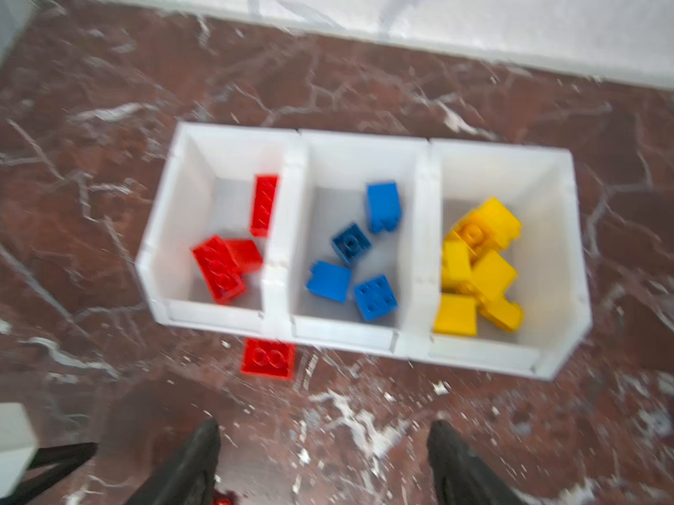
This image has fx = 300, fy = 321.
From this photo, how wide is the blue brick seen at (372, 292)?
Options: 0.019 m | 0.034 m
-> 0.034 m
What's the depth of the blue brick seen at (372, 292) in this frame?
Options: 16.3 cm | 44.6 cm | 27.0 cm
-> 27.0 cm
